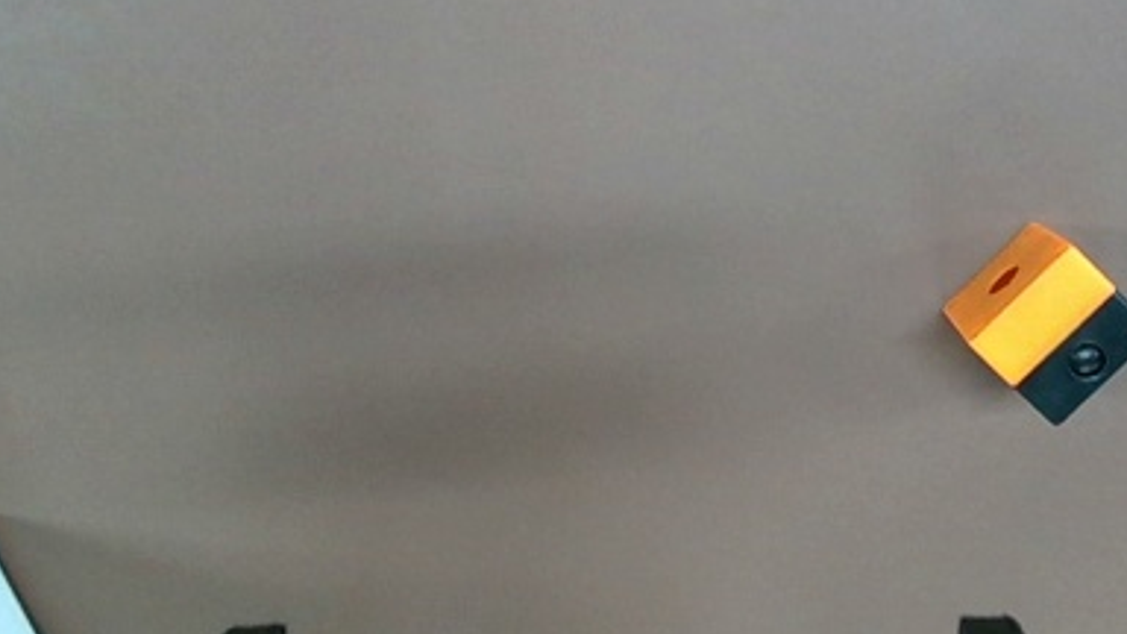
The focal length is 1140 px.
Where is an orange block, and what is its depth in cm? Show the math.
Position in the image: (1040, 289)
Opposite edges: (976, 351), (1078, 249)
Size in pixels = sqrt((1078 - 976)^2 + (351 - 249)^2) = 144 px
Physical size ≈ 7.1 cm
Depth = focal length * physical size / size in pixels = 1140 * 7.1 / 144 = 56.2 cm
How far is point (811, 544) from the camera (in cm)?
67.3
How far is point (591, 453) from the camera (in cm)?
66.6
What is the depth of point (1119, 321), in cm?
57.0
